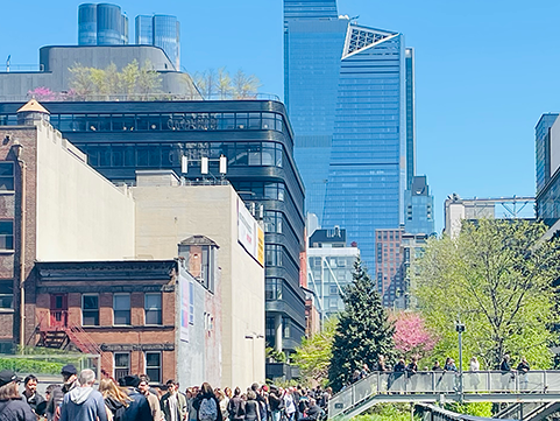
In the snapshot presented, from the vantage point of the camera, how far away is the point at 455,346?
7561cm

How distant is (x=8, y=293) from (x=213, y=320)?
14.9 m

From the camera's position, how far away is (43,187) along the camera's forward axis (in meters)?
59.1

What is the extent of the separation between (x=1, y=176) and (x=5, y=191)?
0.85 m

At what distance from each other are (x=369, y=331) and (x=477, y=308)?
24.4 ft

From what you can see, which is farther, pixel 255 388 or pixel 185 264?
pixel 185 264

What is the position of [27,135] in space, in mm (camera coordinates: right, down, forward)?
(-12591, -3666, 58601)

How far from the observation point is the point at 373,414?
46.3 metres

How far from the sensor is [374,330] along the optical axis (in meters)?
75.9

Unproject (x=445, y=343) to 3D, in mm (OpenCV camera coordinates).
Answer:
(11435, 9165, 77960)

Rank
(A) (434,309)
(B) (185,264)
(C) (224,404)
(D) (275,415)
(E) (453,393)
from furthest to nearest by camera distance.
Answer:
(A) (434,309) → (B) (185,264) → (E) (453,393) → (D) (275,415) → (C) (224,404)

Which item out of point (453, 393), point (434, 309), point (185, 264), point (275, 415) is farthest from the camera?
point (434, 309)

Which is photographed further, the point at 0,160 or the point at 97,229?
the point at 97,229

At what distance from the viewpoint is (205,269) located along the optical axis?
6616 centimetres

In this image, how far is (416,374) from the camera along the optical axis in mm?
50697

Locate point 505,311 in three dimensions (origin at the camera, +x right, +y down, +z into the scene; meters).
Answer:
(15.01, 6.70, 74.76)

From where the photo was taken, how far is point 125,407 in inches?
622

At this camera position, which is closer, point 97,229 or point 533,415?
point 533,415

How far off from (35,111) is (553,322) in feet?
124

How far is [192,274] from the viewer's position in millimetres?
62542

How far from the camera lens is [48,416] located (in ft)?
56.5

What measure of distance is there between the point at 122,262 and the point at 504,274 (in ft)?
95.1

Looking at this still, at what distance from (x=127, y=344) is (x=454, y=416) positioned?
32.1 meters
